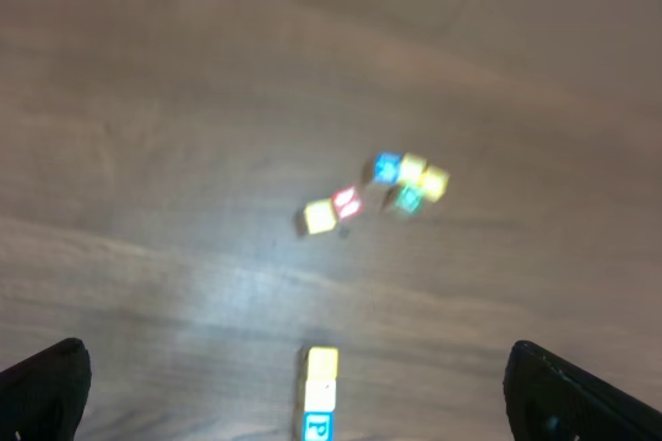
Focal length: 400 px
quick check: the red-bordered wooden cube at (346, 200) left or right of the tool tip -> right
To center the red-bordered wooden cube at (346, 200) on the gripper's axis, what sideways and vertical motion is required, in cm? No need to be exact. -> right by 6cm and down by 11cm
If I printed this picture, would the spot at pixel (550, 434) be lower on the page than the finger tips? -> yes
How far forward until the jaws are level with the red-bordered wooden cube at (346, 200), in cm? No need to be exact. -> 35cm
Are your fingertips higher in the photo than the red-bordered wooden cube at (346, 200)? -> no
